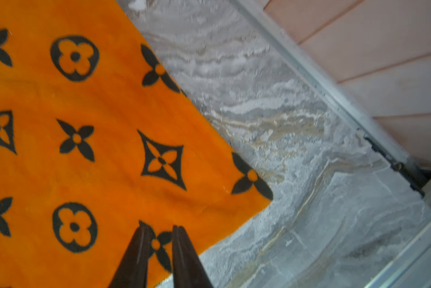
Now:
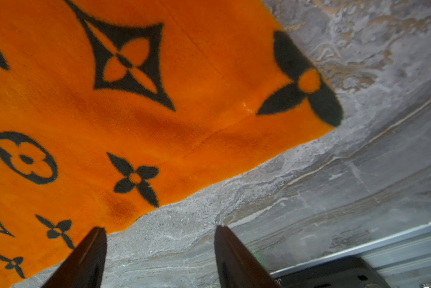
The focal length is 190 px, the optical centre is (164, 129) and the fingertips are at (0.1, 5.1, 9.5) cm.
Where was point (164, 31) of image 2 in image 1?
[184, 148]
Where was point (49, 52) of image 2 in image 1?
[121, 154]
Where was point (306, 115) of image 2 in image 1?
[255, 193]
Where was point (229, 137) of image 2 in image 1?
[218, 208]
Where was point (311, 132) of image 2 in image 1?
[261, 203]
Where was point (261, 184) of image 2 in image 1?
[244, 251]
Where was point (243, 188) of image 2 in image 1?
[232, 255]
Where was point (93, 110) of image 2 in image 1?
[138, 187]
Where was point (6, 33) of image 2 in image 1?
[101, 144]
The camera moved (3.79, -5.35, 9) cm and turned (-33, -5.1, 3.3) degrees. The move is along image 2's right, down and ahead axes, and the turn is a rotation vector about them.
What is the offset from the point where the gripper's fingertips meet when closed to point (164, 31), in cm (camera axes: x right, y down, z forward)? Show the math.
In image 1: (184, 148)
Lens distortion: small
Without the rotation = (184, 148) rotated by (33, 5.1, -3.3) degrees = (203, 28)
Shift in x = 203 - 164 = 39 px
Pixels from centre = 203 - 164 = 39 px
Depth = (focal length * move right - pixels from centre * move ahead) / shift = (190 * 3.79 - 39 * 9) / 39 = (720.1 - 351) / 39 = 369.1 / 39 = 9.5 cm
Right of the camera ~ 0.0 cm
Down from the camera ~ -4.5 cm
From the fingertips = (right, down, depth) - fingertips = (0.0, -4.5, 9.5) - (0.1, 5.1, 9.5) = (-0.1, -9.6, 0.0) cm
Between the fingers? no
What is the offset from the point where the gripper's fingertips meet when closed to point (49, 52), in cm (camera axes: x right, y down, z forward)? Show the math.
In image 1: (121, 154)
Lens distortion: small
Without the rotation = (121, 154) rotated by (33, 5.1, -3.3) degrees = (134, 41)
Shift in x = 134 - 49 = 85 px
Pixels from centre = 134 - 164 = -30 px
Depth = (focal length * move right - pixels from centre * move ahead) / shift = (190 * 3.79 - (-30) * 9) / 85 = (720.1 - (-270)) / 85 = 990.1 / 85 = 11.6 cm
Right of the camera ~ -7.0 cm
Down from the camera ~ -4.3 cm
From the fingertips = (right, down, depth) - fingertips = (-7.0, -4.3, 11.6) - (0.1, 5.1, 9.5) = (-7.1, -9.4, 2.1) cm
Between the fingers? no
